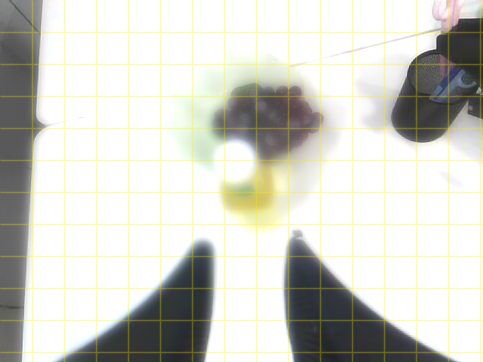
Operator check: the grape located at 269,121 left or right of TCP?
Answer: right
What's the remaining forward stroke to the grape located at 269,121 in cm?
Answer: 40.5
